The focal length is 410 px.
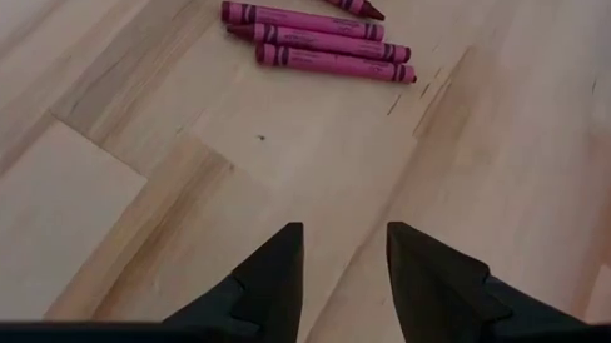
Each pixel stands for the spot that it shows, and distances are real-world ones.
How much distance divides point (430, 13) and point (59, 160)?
19.5 centimetres

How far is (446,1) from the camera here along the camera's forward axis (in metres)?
0.23

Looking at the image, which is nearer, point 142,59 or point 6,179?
point 6,179

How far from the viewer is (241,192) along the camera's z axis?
0.579 ft

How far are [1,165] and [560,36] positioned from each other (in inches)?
11.97

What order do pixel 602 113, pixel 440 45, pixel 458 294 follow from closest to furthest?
pixel 458 294 < pixel 440 45 < pixel 602 113

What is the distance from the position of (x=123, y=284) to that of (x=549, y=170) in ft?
0.75

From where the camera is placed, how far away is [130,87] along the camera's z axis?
0.557 feet

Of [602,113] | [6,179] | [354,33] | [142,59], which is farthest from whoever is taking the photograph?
[602,113]

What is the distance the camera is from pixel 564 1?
0.26 meters

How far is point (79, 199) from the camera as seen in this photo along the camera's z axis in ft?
0.52

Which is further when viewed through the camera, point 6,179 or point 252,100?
point 252,100

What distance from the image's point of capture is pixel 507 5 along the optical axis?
0.795 feet

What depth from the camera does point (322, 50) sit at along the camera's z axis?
0.20 m

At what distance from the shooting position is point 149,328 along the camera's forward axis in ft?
0.12

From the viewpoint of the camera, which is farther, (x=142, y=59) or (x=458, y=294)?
(x=142, y=59)

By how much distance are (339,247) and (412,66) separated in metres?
0.10

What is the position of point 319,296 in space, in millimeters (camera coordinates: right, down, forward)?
(6, 55, 180)

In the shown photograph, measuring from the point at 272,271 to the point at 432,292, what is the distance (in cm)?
3.1

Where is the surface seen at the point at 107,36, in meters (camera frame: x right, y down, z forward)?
(-0.083, -0.056, 0.170)

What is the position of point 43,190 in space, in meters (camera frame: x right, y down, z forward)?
(-0.099, 0.007, 0.154)

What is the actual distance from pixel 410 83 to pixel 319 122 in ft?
0.18

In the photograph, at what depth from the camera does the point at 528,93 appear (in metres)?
0.24
